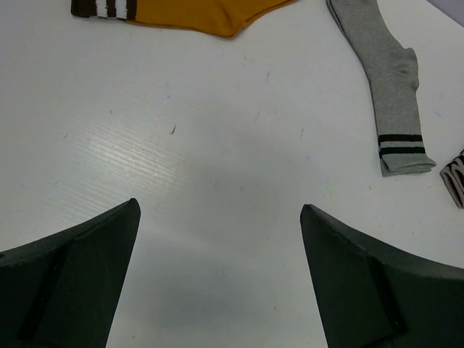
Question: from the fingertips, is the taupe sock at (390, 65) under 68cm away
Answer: Yep

